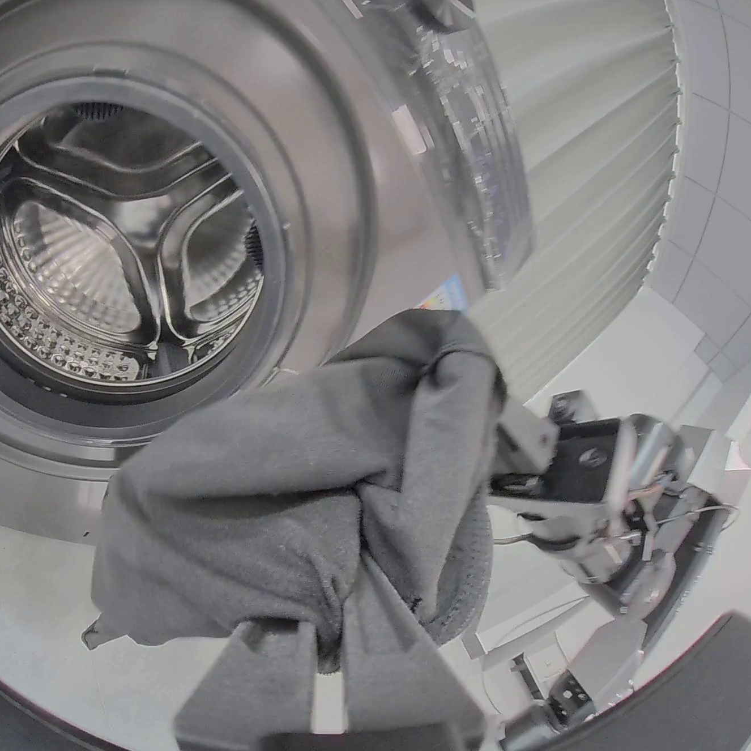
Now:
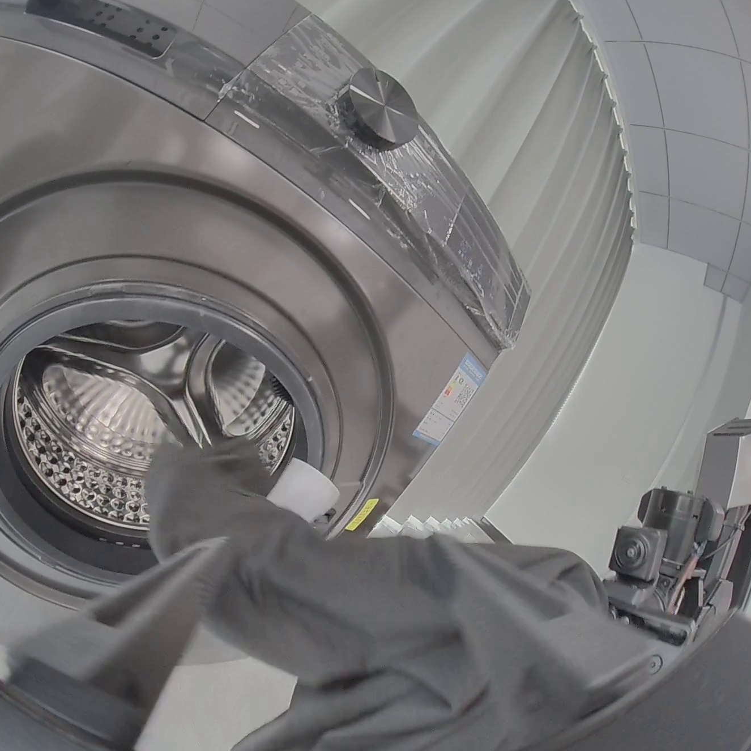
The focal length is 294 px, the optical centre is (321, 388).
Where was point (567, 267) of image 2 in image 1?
[573, 274]
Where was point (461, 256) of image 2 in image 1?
[479, 163]
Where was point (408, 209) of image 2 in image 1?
[439, 89]
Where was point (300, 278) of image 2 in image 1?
[310, 116]
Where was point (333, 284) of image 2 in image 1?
[342, 134]
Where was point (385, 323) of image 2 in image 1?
[384, 196]
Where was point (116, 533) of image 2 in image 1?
[45, 376]
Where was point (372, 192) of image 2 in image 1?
[409, 59]
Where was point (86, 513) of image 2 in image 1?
[20, 347]
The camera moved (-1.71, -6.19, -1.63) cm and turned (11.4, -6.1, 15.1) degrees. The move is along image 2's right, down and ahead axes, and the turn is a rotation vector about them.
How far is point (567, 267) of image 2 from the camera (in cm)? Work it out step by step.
Same point in image 1: (573, 274)
Lens distortion: too large to triangulate
Depth ≈ 109.8 cm
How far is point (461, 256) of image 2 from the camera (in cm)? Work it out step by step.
Same point in image 1: (479, 163)
Lens distortion: too large to triangulate
Depth ≈ 22.8 cm
